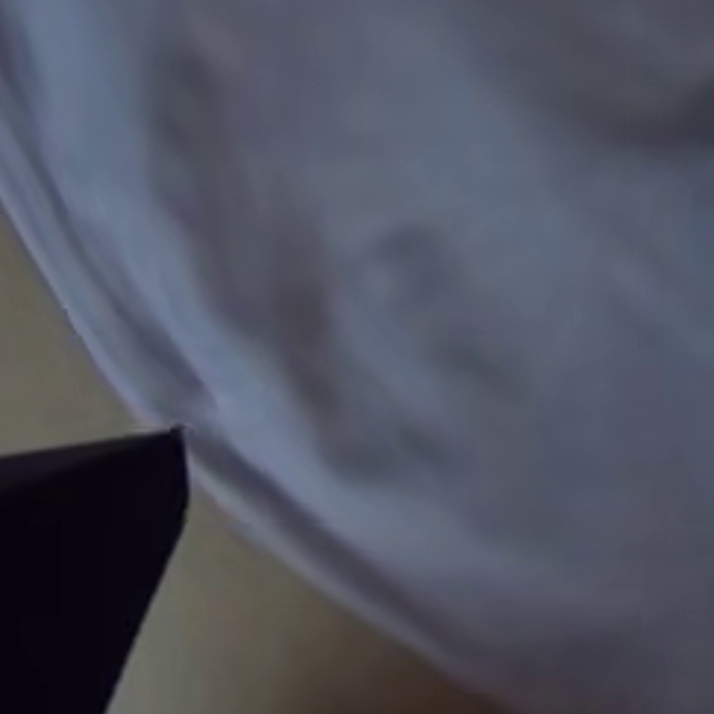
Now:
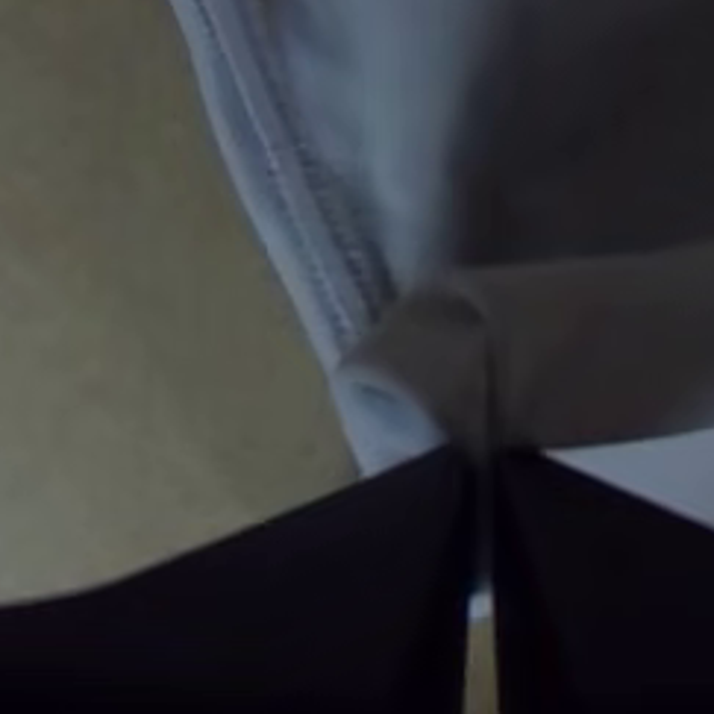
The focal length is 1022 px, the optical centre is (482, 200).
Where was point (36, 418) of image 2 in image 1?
out of view
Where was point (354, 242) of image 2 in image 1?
[129, 266]
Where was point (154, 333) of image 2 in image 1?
out of view
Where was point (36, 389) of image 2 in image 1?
out of view
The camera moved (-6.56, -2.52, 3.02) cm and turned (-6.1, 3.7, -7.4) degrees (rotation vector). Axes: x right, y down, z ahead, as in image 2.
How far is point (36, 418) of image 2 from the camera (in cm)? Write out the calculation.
Same point in image 1: out of view, so can't triangulate
Estimated depth: about 16.8 cm
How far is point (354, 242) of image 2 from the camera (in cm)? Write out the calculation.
Same point in image 1: (129, 266)
Lens distortion: too large to triangulate
Estimated depth: about 17.0 cm
